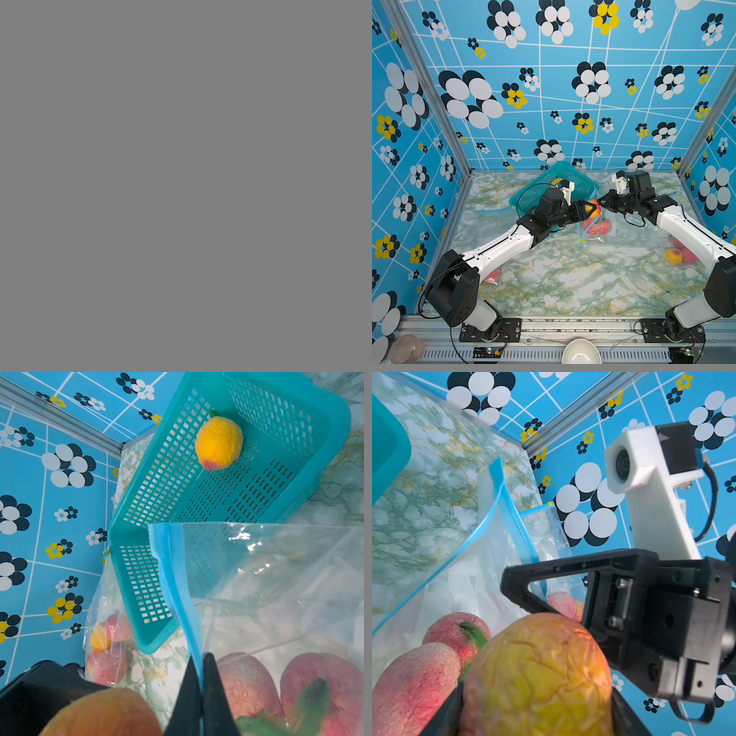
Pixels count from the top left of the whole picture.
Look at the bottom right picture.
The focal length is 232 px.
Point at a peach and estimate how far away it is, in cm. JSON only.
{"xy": [536, 703], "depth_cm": 7.4}
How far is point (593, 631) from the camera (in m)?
0.14
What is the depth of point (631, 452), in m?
0.14
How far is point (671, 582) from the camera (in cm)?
12.8
